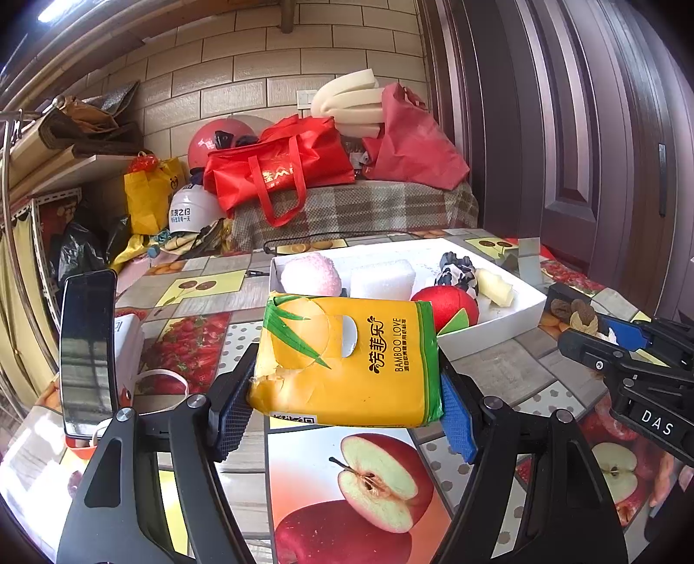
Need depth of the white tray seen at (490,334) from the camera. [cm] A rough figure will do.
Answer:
Depth: 22 cm.
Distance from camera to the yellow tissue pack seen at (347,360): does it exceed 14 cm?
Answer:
nope
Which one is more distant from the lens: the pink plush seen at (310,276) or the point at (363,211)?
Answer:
The point at (363,211), I'd say.
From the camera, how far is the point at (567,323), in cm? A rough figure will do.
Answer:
That's 25 cm.
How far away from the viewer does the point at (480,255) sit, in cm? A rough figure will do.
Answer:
48 cm, roughly.
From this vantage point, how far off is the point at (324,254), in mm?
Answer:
Depth: 405 mm.
